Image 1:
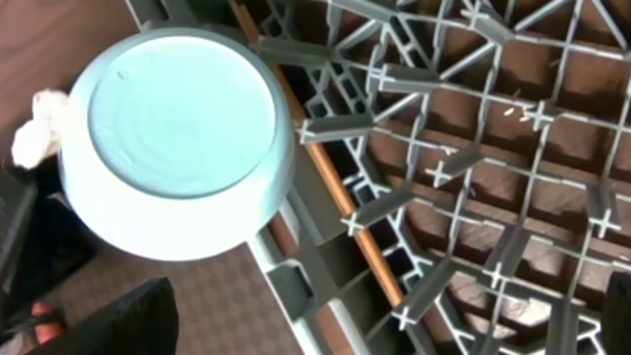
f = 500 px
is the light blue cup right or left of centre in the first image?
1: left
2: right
1: left

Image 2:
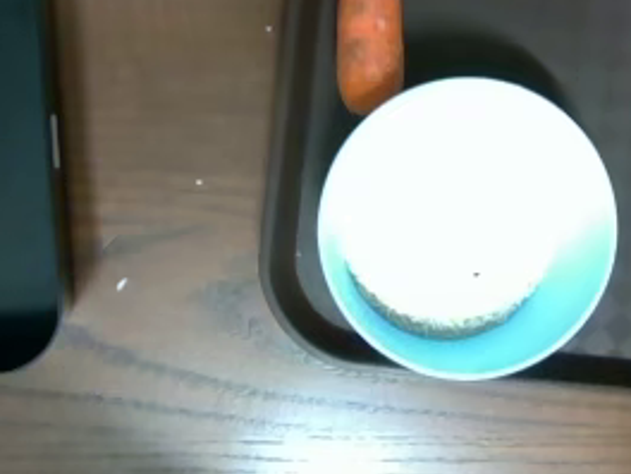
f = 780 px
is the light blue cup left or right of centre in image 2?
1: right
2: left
1: right

